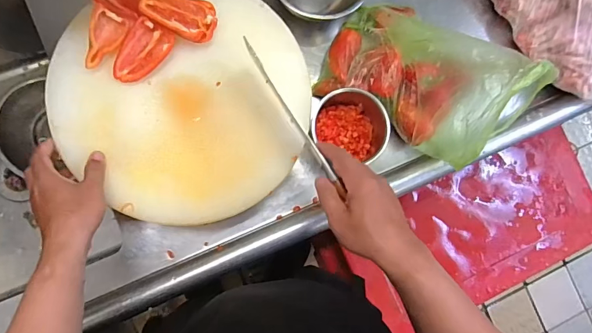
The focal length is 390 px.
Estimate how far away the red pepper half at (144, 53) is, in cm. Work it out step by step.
Edge pixels: (158, 24), (125, 83)
Physical size ≈ 9.3 cm
Size in the image = √((158 − 125)² + (83 − 24)²) = 68 px
Distance from the camera = focal length × physical size / size in the image = 390 × 9.3 / 68 = 53.3 cm
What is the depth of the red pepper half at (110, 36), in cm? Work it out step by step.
Edge pixels: (110, 9), (87, 68)
Physical size ≈ 8.6 cm
Size in the image = √((110 − 87)² + (68 − 9)²) = 63 px
Distance from the camera = focal length × physical size / size in the image = 390 × 8.6 / 63 = 53.2 cm
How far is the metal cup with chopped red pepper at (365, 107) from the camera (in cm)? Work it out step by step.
Edge pixels: (311, 126), (390, 126)
Physical size ≈ 12.4 cm
Size in the image = 390 − 311 = 79 px
Distance from the camera = focal length × physical size / size in the image = 390 × 12.4 / 79 = 61.2 cm
